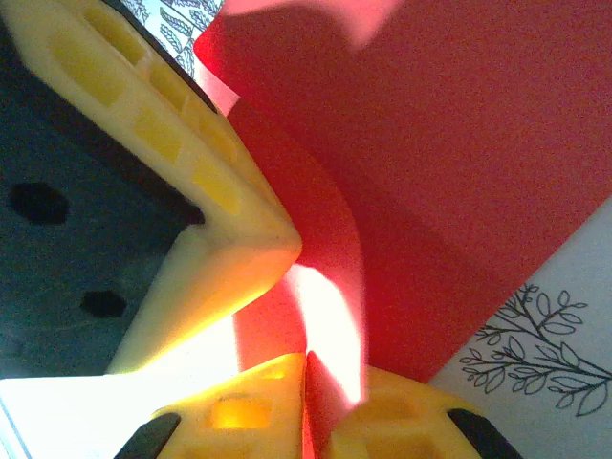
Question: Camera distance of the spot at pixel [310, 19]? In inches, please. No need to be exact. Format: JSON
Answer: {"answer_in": 3}

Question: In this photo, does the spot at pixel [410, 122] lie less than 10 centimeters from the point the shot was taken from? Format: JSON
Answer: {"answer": true}

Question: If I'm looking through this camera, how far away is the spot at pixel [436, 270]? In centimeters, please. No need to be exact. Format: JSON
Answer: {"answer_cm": 8}

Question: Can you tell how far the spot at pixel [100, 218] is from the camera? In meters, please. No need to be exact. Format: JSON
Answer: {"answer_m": 0.04}

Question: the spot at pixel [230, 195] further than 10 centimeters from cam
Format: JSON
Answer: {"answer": false}

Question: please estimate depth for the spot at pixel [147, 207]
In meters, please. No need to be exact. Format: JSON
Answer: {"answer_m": 0.04}

